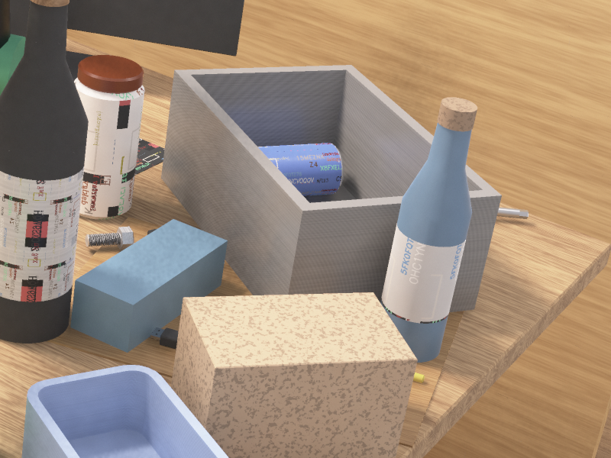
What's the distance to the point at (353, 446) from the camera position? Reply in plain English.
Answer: The camera sees the point at (353, 446) at a depth of 1.15 m.
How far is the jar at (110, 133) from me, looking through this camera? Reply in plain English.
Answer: Along the camera's viewing axis, the jar at (110, 133) is 1.39 m out.
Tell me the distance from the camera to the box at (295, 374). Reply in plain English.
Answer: The depth at the box at (295, 374) is 1.09 m.
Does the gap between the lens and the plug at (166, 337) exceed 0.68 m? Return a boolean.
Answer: true
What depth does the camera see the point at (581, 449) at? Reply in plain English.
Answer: The distance between the lens and the point at (581, 449) is 1.87 m.
